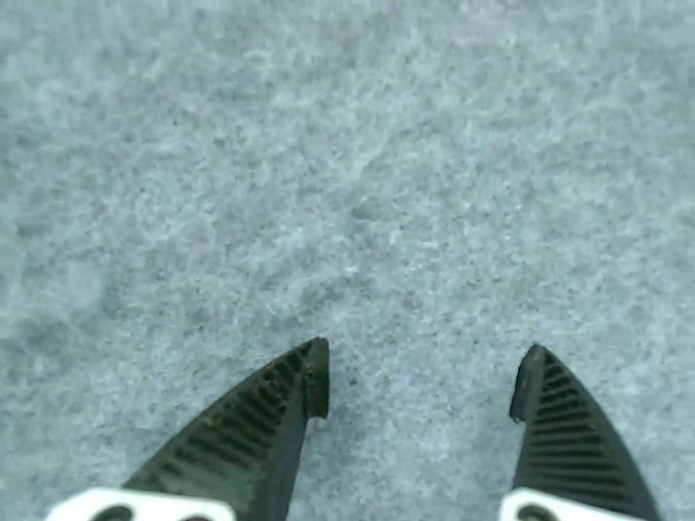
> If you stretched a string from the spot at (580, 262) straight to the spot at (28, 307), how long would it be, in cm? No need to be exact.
14 cm or so.
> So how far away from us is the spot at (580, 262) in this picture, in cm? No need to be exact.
The spot at (580, 262) sits about 13 cm away.
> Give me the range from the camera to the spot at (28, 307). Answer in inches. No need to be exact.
Looks like 5 in.
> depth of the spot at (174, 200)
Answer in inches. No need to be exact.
Looks like 5 in.
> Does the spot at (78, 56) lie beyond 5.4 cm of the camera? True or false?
True
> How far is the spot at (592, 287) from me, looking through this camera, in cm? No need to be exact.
Depth: 13 cm.
